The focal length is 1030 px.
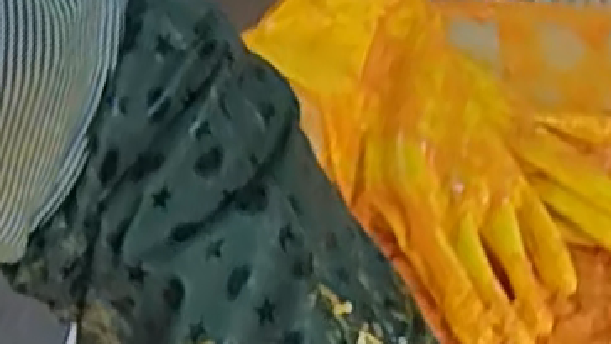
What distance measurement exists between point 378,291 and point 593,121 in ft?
1.446

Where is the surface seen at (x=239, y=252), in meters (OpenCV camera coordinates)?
(-0.021, 0.025, 0.324)

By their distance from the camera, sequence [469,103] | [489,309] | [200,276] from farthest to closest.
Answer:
[469,103] → [489,309] → [200,276]

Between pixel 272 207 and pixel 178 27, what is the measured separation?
2.58 inches

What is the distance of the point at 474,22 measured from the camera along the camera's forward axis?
786 millimetres

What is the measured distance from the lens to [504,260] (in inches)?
25.40

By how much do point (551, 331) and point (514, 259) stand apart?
50 millimetres

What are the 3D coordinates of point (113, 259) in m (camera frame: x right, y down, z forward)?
(-0.059, 0.027, 0.323)

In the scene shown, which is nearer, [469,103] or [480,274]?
[480,274]

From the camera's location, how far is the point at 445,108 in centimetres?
70.9

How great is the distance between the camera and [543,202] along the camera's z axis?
0.675 m

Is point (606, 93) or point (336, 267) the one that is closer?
point (336, 267)

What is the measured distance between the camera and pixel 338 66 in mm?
756

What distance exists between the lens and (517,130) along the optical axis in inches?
28.39

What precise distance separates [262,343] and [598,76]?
0.539 metres

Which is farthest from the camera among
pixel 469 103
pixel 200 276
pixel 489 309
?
pixel 469 103

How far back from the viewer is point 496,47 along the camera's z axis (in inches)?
31.21

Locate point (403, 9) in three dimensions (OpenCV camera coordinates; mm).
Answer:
(73, -122, 767)

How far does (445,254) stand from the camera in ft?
2.106

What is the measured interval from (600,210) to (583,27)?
17.4 cm

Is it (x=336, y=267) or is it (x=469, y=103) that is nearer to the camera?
(x=336, y=267)

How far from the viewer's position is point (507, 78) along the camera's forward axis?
81.7 cm

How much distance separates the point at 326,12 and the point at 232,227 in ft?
1.525
